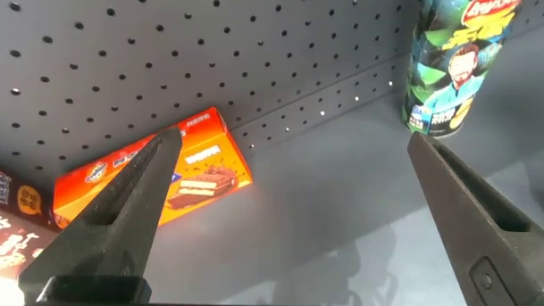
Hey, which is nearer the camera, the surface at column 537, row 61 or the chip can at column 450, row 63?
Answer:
chip can at column 450, row 63
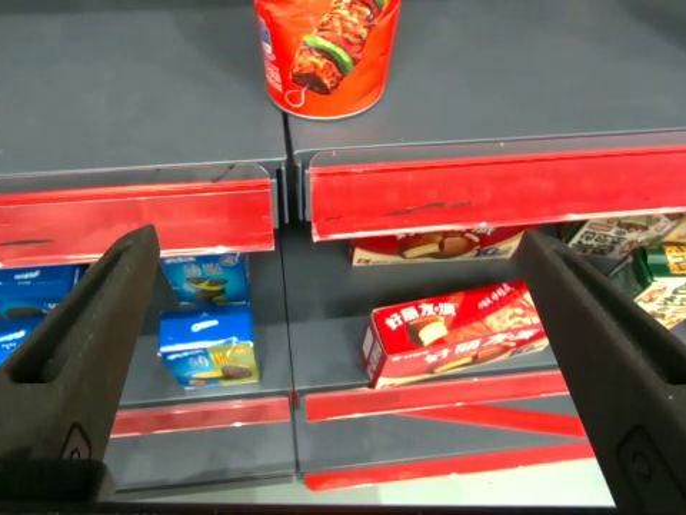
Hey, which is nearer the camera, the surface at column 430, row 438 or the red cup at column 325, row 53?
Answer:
red cup at column 325, row 53
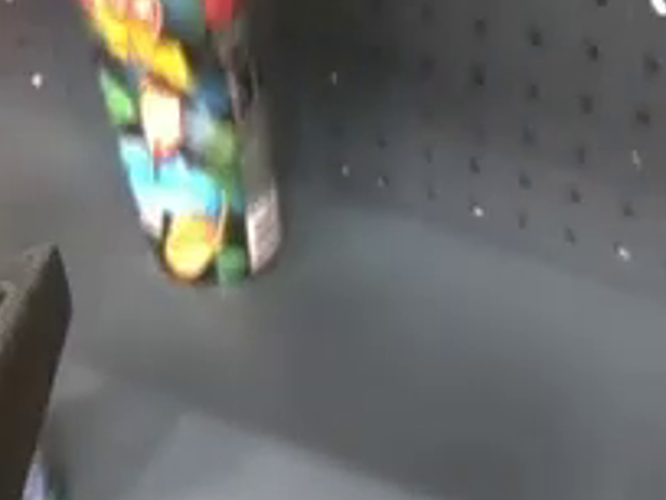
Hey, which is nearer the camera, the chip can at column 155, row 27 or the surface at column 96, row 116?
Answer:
chip can at column 155, row 27
